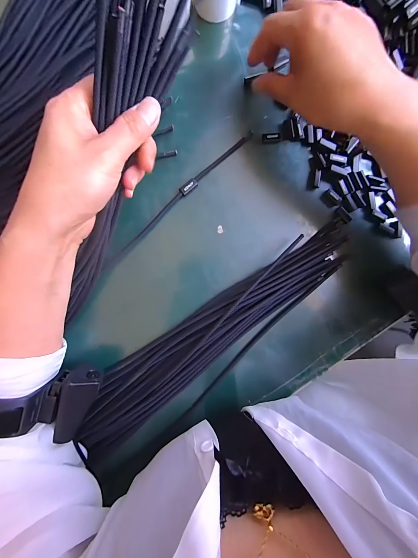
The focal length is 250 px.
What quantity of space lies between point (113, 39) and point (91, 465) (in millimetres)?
360

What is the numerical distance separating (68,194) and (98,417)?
0.712ft

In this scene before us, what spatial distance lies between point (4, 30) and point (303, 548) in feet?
1.592

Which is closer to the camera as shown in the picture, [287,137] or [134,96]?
[134,96]

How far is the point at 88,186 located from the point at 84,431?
23.5 centimetres

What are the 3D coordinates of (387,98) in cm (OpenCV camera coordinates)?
(12.9, -13.1, 18.0)

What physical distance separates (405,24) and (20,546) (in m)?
0.527

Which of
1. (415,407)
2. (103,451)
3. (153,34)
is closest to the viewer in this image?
(153,34)

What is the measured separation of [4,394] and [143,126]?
22.1 centimetres

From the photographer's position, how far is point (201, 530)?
0.481 ft

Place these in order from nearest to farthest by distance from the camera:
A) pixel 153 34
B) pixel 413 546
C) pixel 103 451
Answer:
pixel 413 546
pixel 153 34
pixel 103 451

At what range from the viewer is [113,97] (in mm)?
167

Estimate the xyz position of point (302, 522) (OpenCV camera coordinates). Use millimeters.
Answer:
(64, 167, 169)

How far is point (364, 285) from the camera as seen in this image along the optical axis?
0.304m

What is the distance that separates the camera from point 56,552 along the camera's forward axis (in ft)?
0.520

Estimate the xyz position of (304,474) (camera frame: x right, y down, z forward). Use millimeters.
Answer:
(68, 138, 173)

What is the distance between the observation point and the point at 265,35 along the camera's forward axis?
20.9cm

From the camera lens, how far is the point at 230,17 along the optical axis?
269mm

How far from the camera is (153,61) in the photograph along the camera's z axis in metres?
0.166

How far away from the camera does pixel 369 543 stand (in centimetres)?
13.5

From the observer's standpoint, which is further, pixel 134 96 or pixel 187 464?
pixel 187 464

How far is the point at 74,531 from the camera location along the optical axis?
17.5cm

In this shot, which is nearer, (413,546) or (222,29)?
(413,546)
